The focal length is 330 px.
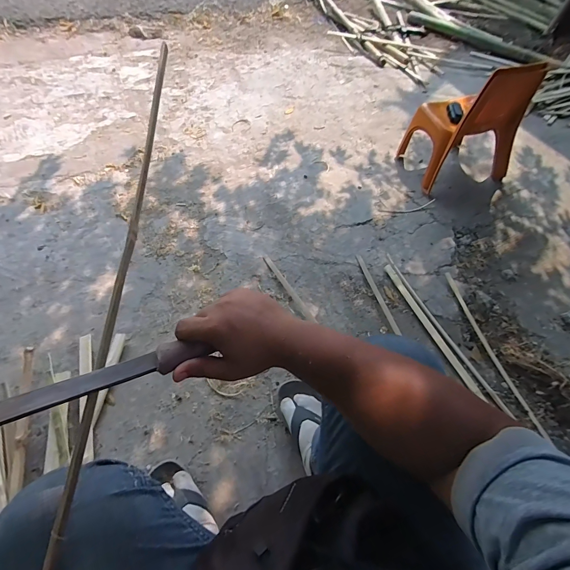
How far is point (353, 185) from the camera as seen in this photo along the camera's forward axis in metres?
1.379

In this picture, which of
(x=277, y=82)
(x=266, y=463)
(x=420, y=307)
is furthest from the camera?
(x=277, y=82)

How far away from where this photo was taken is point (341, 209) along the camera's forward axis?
1.287 m

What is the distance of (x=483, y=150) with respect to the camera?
1.672 metres

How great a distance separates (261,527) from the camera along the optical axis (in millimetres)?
341

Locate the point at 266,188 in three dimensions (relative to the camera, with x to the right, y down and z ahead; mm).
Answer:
(-75, -400, 1350)

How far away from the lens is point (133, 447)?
0.753m

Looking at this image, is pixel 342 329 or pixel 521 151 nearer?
pixel 342 329

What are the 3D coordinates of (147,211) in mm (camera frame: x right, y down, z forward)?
(-518, -277, 1224)

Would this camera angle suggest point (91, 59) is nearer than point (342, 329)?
No

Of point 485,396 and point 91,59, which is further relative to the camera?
point 91,59

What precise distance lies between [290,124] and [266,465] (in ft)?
5.092

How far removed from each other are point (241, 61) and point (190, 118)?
87.0 centimetres

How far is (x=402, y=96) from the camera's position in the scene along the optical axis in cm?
194.9

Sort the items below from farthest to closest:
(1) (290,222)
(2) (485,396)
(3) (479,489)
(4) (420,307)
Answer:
(1) (290,222) → (4) (420,307) → (2) (485,396) → (3) (479,489)

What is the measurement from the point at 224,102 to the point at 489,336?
5.685ft

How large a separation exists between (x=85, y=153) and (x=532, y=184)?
2077 millimetres

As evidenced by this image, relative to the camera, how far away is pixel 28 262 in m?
1.066

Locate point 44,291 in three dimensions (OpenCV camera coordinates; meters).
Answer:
(-0.742, 0.020, 1.003)

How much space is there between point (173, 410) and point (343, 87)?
80.46 inches

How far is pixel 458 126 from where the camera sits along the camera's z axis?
4.134 feet

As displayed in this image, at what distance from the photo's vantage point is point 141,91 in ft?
6.079

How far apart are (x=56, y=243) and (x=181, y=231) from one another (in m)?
0.418
